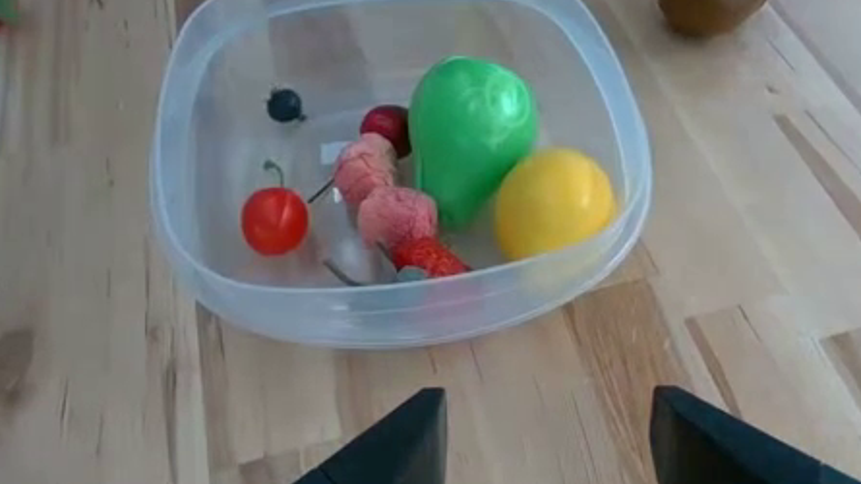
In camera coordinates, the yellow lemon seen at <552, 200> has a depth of 0.216 metres.
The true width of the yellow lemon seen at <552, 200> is 0.043 metres.
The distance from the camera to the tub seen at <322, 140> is 0.275 metres.
